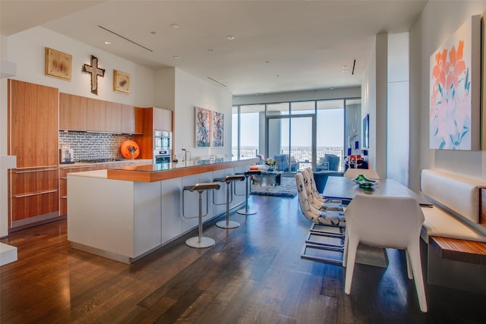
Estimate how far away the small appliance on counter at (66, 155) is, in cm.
485.5
